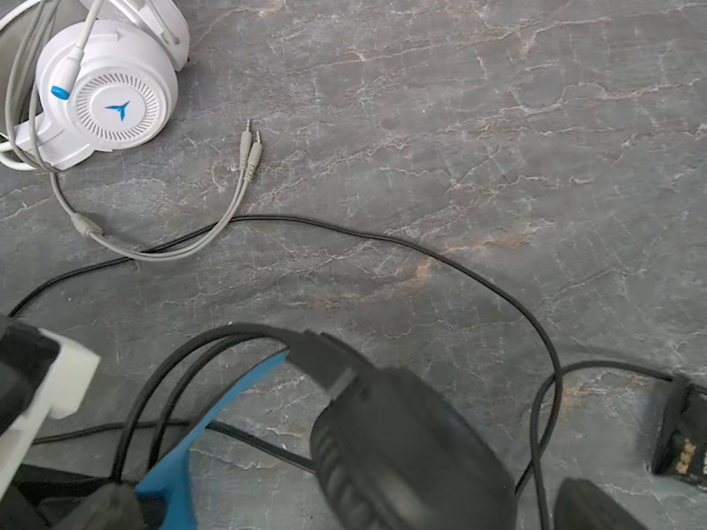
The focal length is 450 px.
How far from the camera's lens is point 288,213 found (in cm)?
34.5

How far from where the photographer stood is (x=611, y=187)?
1.027ft

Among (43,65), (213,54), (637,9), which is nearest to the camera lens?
(43,65)

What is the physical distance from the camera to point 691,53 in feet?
1.108

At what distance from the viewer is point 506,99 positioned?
1.146ft

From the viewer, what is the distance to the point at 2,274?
36.6cm

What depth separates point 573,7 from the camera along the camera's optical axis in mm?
369

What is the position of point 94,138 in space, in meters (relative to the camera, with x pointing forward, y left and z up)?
(0.345, 0.204, 0.094)

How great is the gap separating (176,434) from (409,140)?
10.24 inches

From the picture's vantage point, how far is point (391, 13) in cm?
39.7

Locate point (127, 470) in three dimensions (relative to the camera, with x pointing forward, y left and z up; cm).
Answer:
(29.8, 15.0, -12.7)

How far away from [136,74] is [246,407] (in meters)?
0.240

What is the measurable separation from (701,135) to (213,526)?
408 millimetres

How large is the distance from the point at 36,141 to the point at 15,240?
90 mm

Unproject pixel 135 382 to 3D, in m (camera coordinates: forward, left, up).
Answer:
(0.318, 0.155, -0.077)

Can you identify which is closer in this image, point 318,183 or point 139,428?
point 139,428

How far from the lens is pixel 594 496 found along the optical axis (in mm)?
86

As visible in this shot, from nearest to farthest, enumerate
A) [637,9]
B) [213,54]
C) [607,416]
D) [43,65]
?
[607,416]
[43,65]
[637,9]
[213,54]

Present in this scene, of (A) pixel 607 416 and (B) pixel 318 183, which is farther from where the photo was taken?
(B) pixel 318 183

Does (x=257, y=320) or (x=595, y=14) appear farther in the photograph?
(x=595, y=14)

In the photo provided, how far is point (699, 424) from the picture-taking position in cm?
25.0

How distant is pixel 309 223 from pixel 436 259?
9.8 cm

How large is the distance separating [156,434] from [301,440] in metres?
0.096
